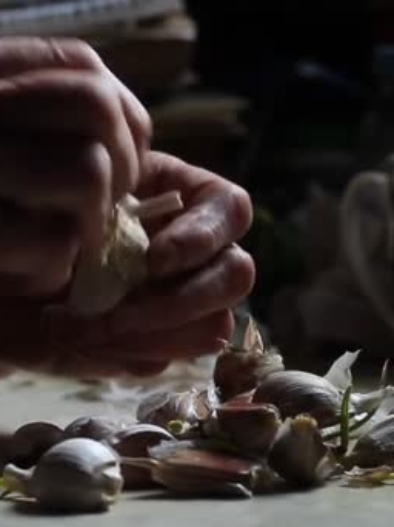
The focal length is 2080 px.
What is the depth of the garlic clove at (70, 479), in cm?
51.3
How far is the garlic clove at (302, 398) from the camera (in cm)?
55.3
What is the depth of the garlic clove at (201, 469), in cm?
52.4
